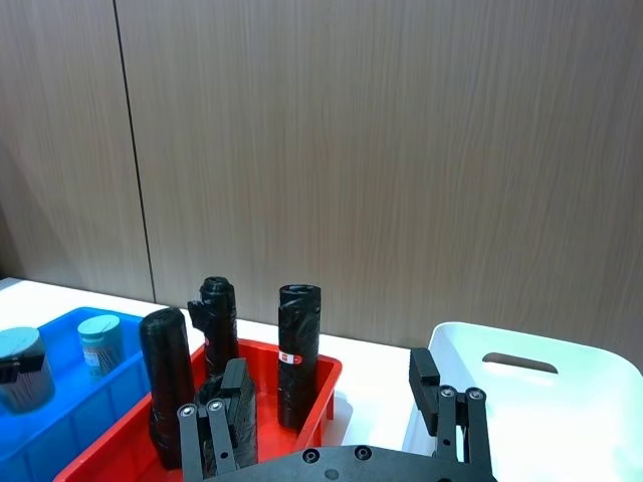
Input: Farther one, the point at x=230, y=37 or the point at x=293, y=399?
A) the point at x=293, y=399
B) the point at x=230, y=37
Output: B) the point at x=230, y=37
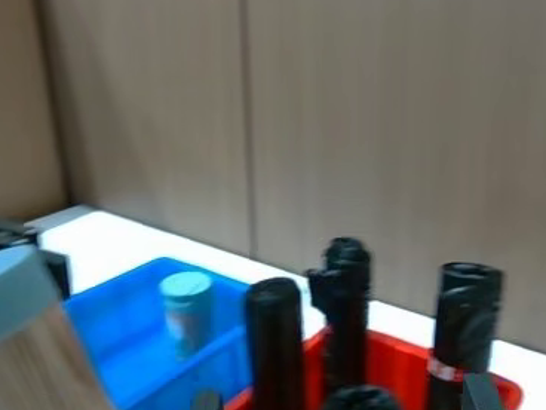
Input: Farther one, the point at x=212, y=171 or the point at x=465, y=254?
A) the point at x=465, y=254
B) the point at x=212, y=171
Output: B) the point at x=212, y=171
